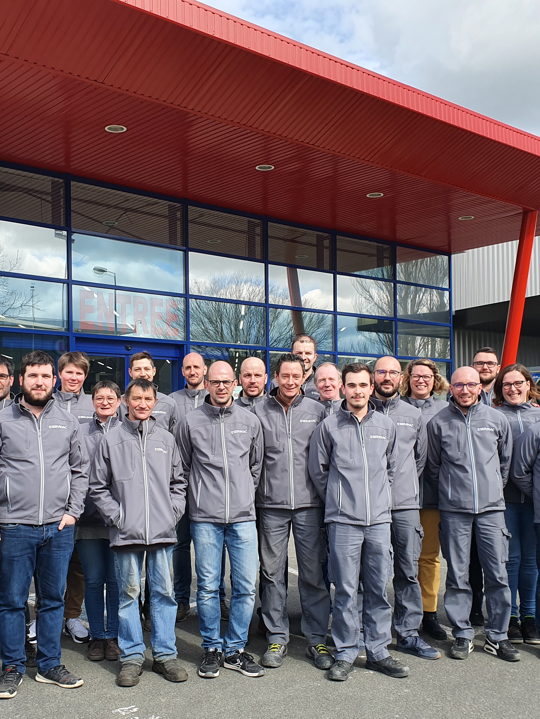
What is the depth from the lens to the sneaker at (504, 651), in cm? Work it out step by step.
Opposite edges: (484, 643), (520, 656)
Physical size across the view ≈ 22.8 cm
Apparent size = √((520 - 484)² + (656 - 643)²) = 38 px
Focal length ≈ 810 px
Distance from the camera = focal length × physical size / apparent size = 810 × 22.8 / 38 = 486.0 cm
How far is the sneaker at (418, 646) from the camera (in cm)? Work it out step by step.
Opposite edges: (397, 640), (440, 654)
Physical size across the view ≈ 27.0 cm
Apparent size = √((440 - 397)² + (654 - 640)²) = 45 px
Distance from the camera = focal length × physical size / apparent size = 810 × 27.0 / 45 = 486.0 cm
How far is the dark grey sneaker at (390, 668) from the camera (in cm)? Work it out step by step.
Opposite edges: (366, 660), (409, 673)
Physical size across the view ≈ 25.6 cm
Apparent size = √((409 - 366)² + (673 - 660)²) = 45 px
Distance from the camera = focal length × physical size / apparent size = 810 × 25.6 / 45 = 460.8 cm
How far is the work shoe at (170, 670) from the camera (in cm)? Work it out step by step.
Opposite edges: (152, 670), (186, 670)
Physical size across the view ≈ 19.3 cm
Apparent size = 186 - 152 = 34 px
Distance from the camera = focal length × physical size / apparent size = 810 × 19.3 / 34 = 459.8 cm
